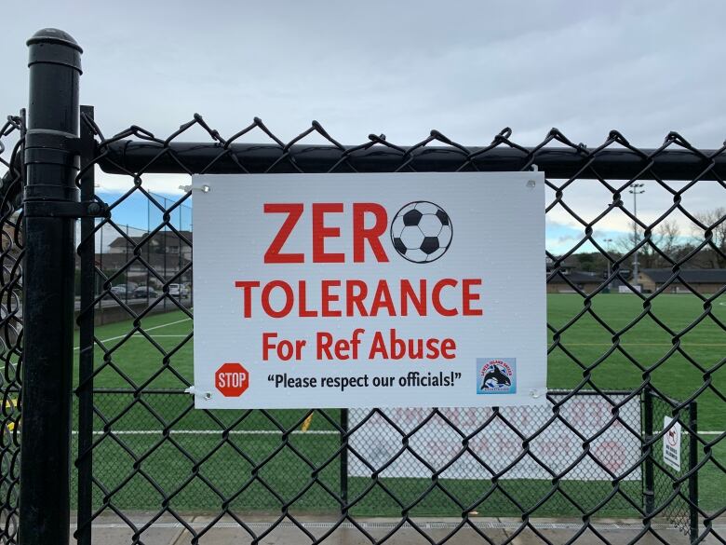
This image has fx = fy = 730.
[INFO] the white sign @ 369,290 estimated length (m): 0.473
